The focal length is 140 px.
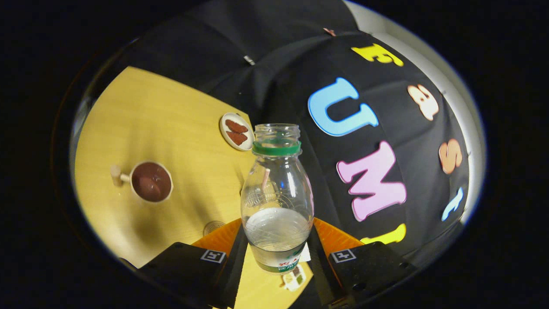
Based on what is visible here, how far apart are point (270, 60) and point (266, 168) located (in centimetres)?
102.8

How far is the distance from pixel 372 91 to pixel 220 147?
78.2 centimetres

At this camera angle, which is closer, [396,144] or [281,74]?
[396,144]

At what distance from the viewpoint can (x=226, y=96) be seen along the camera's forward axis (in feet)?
3.03

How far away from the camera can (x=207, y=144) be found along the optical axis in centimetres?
48.0

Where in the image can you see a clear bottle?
(276, 194)

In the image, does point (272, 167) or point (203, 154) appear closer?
point (272, 167)

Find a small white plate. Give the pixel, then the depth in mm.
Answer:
(236, 131), 630 mm

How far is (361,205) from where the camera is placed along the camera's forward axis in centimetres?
50.8

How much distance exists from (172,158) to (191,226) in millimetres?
217

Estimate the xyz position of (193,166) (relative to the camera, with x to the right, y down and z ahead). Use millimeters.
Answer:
(-249, 40, 383)

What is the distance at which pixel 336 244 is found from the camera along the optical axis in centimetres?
7.7

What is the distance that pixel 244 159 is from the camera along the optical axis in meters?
0.63

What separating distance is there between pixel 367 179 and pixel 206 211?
621mm

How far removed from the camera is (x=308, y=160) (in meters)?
0.63

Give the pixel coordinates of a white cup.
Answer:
(152, 181)

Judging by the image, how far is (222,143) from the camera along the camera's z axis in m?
0.55

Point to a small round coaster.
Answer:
(213, 226)

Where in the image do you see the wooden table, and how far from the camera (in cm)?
(171, 128), 36.3 cm

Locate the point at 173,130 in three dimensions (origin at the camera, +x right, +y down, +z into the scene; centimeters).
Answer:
(-32.5, -9.2, 36.9)

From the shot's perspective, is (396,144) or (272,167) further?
(396,144)

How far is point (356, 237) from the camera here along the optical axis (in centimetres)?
49.0
